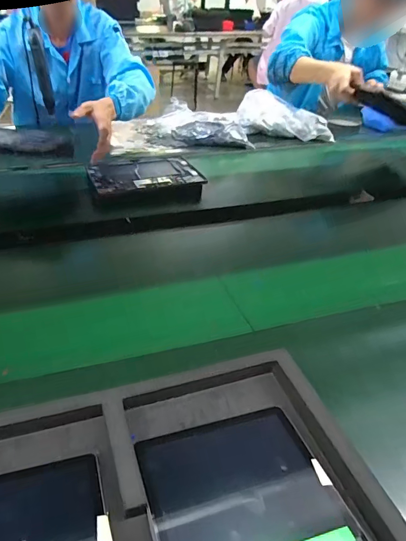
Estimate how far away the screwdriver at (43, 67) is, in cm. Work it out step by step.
Edges: (31, 21), (50, 115)
True size across the view: about 23.9 cm
Size in the image = sqrt((50 - 31)^2 + (115 - 21)^2) = 96 px
Focal length: about 370 px
Depth = focal length * true size / size in the image = 370 * 23.9 / 96 = 92.1 cm
